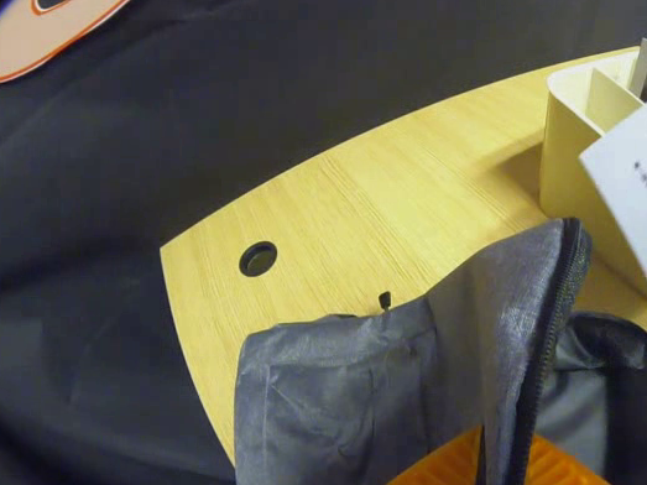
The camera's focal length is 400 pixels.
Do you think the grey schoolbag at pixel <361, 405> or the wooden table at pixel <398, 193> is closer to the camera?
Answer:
The grey schoolbag is closer.
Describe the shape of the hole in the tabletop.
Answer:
Round.
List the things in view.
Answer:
I can see a wooden tabletop with a hole in it, a grey zippered fabric bag, a cream divided holder, a white card, something orange at the bottom and dark fabric around the table.
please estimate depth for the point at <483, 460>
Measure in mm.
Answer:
The camera is 95 mm from the point at <483, 460>.
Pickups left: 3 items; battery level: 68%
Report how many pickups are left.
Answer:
There are 3 items left to pick up.
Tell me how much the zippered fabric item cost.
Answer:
I can't tell what it cost from a photo.
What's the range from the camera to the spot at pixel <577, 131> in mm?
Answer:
Looks like 294 mm.
